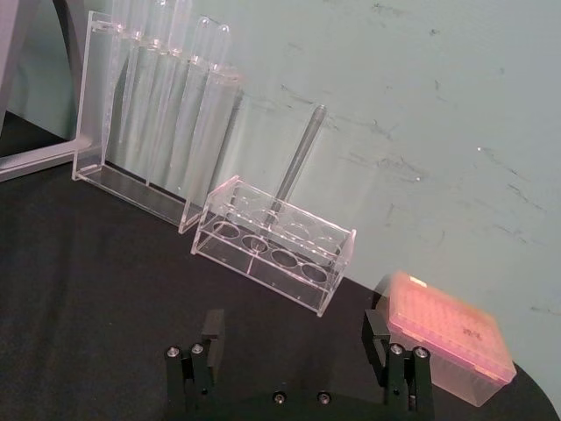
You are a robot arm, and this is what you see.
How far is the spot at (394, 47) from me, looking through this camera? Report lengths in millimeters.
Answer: 331 mm
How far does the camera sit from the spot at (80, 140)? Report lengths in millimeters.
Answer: 392 mm
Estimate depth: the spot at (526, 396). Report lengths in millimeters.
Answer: 363 mm
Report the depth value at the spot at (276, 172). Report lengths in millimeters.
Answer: 413 mm
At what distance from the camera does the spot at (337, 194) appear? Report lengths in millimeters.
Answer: 401 mm
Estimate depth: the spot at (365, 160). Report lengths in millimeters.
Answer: 378 mm
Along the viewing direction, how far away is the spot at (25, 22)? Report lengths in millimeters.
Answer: 315 mm
